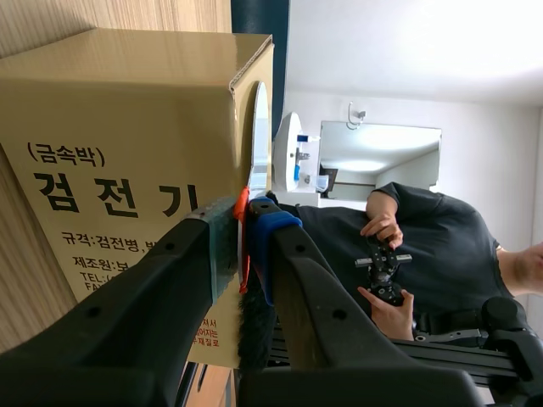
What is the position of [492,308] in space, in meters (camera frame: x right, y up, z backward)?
(0.567, -0.281, -0.861)

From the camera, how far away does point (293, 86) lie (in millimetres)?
2520

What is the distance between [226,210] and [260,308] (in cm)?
8.4

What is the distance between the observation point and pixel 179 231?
0.091 metres

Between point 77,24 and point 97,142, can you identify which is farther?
point 77,24

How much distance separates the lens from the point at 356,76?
2.273m

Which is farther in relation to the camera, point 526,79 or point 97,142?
point 526,79

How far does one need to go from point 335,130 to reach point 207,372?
2.403 m

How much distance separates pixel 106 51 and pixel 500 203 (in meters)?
2.810

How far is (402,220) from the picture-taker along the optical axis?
0.969m

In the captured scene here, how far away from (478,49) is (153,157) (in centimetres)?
219.1

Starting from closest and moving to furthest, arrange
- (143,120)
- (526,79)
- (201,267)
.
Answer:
(201,267) < (143,120) < (526,79)

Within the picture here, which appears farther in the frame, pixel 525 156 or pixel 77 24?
pixel 525 156

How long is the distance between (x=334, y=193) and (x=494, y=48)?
5.736 feet

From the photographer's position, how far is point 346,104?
2.571 m

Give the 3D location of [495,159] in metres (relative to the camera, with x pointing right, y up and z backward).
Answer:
(1.599, 0.304, -2.404)

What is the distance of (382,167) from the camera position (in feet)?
10.294

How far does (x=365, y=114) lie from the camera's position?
255.1cm

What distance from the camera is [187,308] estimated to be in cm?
8.7

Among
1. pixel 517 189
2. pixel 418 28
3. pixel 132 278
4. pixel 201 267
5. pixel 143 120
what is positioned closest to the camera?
pixel 132 278

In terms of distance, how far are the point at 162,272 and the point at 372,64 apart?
7.510 feet

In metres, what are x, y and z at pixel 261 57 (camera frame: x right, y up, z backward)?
(-0.007, 0.067, -0.154)

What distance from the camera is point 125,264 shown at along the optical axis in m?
0.165
